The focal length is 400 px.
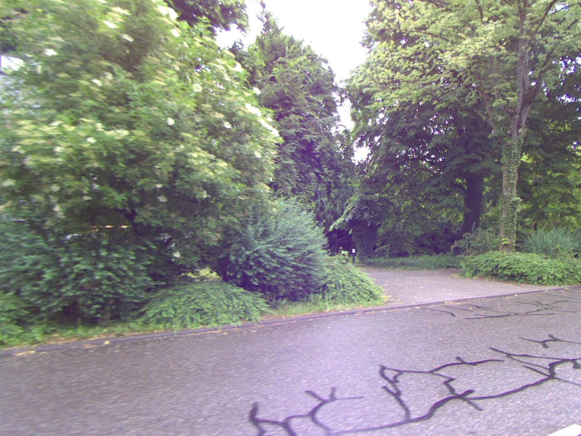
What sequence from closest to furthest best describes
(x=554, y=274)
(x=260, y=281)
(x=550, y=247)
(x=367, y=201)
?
(x=260, y=281)
(x=554, y=274)
(x=550, y=247)
(x=367, y=201)

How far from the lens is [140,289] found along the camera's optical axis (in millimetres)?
7405

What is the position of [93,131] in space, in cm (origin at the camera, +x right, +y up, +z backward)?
(-262, 110, -554)

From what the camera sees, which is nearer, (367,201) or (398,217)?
(367,201)

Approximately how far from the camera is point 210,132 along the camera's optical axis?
25.2ft

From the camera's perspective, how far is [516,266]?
1210 cm

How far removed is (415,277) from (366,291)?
417cm

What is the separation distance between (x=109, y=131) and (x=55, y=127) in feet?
2.38

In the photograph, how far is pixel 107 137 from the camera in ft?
18.2

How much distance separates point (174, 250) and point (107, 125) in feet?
7.21

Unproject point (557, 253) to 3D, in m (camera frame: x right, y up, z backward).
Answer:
(8.62, -1.09, -12.28)

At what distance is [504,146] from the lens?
41.2ft

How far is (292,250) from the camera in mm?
7829

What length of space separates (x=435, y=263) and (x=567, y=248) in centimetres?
511

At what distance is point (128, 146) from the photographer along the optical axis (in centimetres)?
586

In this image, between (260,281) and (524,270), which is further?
(524,270)

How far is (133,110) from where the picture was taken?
18.5ft

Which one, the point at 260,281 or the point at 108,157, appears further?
the point at 260,281

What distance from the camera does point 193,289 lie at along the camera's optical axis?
22.8 ft

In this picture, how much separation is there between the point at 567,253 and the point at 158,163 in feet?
42.1

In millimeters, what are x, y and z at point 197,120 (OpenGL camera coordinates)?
(-1597, 1623, -7093)

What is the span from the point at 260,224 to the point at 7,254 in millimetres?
3922

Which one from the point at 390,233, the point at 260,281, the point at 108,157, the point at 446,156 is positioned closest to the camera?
the point at 108,157
